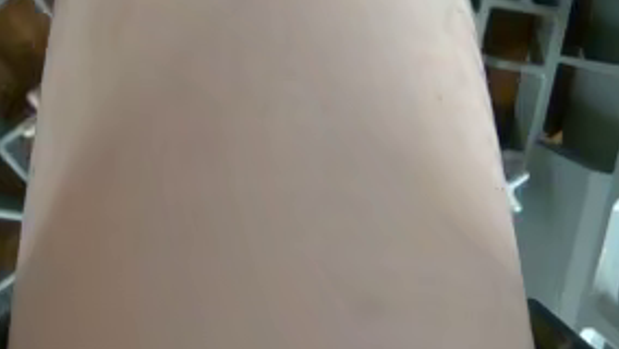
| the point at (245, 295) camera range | 6.3 cm |
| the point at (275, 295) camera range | 6.4 cm |
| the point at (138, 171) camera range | 7.0 cm |
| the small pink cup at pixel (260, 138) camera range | 6.9 cm |
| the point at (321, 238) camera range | 6.6 cm |
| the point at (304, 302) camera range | 6.4 cm |
